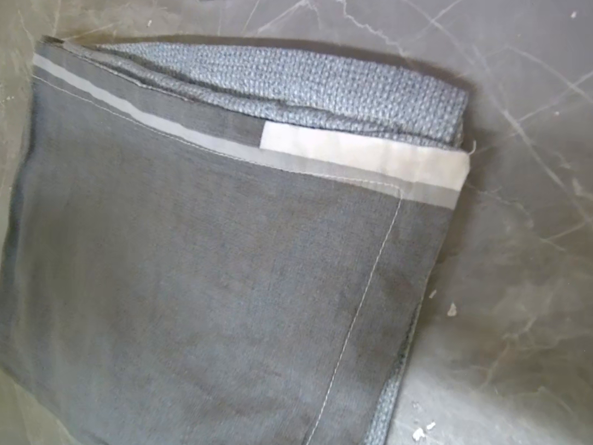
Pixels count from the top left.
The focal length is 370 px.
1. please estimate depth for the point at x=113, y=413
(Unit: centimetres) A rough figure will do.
21cm
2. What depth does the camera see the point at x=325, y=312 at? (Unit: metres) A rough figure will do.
0.15m
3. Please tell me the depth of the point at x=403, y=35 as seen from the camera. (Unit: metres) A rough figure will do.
0.16m
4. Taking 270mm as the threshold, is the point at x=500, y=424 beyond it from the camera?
no
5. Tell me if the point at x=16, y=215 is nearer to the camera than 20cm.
no
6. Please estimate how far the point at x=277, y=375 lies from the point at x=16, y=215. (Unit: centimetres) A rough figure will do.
24cm
